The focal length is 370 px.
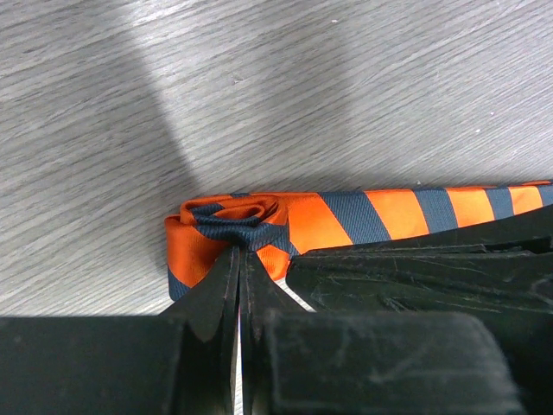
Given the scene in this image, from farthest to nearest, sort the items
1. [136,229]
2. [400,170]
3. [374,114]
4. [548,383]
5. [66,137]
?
1. [400,170]
2. [374,114]
3. [136,229]
4. [66,137]
5. [548,383]

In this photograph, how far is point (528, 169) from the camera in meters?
0.257

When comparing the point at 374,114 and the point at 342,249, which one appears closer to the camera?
the point at 342,249

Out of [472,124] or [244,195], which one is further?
[472,124]

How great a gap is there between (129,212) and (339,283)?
0.268 ft

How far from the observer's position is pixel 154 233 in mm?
148

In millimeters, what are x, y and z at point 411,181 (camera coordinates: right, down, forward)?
(72, -14, 208)

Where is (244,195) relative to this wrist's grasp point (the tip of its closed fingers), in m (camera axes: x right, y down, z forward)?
(0.003, -0.024, 0.010)

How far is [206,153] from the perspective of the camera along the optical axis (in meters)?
0.145

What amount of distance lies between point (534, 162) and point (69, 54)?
0.900 ft

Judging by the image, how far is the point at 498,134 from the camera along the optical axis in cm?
22.7

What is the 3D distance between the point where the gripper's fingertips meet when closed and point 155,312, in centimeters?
5.1

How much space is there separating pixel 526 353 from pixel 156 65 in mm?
134

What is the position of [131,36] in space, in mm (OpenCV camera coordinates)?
(-47, -55, 116)

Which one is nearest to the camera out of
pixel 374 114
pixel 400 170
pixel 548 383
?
pixel 548 383

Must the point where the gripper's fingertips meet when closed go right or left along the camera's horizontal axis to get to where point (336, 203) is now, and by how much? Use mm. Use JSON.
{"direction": "right", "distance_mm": 44}

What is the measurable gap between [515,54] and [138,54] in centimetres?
19.2

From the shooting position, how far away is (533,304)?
8.4 cm

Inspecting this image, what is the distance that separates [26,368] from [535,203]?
0.289 meters

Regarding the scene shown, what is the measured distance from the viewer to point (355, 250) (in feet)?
0.437

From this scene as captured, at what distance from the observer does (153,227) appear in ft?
0.481

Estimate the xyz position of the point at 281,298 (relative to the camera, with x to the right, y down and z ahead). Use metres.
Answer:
(0.001, 0.022, 0.092)

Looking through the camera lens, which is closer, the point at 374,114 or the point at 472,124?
the point at 374,114

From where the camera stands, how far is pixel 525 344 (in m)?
0.093

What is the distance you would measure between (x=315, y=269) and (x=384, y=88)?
9.5 centimetres

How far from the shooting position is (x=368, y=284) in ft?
0.372

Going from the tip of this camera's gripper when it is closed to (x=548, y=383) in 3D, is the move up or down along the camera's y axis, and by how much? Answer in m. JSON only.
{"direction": "down", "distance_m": 0.025}
